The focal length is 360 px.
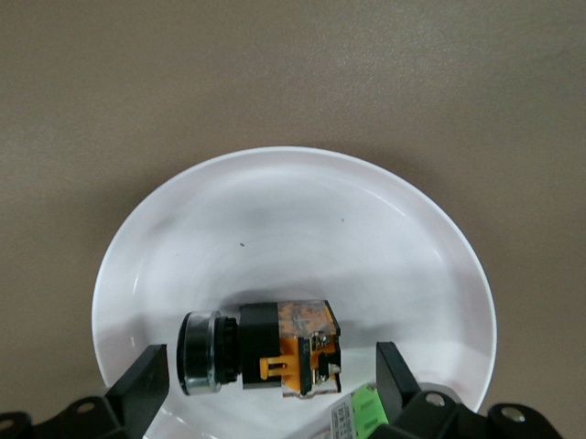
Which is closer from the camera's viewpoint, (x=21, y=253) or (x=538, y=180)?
(x=538, y=180)

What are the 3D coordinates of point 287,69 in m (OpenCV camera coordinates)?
(-0.003, -0.065, 0.152)

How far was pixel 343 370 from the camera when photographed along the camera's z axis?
0.599 ft

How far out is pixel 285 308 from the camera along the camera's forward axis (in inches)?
6.56

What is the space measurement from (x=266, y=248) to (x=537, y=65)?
0.14m

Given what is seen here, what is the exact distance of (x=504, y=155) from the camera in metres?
0.15

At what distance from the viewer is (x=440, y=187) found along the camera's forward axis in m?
0.16

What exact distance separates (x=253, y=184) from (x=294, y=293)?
57 millimetres

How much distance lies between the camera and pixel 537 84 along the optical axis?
0.482ft

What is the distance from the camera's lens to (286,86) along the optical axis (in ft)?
0.50

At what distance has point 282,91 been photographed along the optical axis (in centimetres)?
15.4

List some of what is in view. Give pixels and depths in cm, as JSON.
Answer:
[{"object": "orange switch", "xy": [261, 347], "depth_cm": 14.3}]

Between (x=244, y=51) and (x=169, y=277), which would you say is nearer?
(x=244, y=51)

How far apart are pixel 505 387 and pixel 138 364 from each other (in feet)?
0.59

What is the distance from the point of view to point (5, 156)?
17.0 cm

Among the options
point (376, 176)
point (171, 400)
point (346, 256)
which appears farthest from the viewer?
point (171, 400)

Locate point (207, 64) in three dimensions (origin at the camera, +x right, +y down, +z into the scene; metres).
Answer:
(-0.038, -0.068, 0.153)

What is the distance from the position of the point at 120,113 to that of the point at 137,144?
0.01 meters
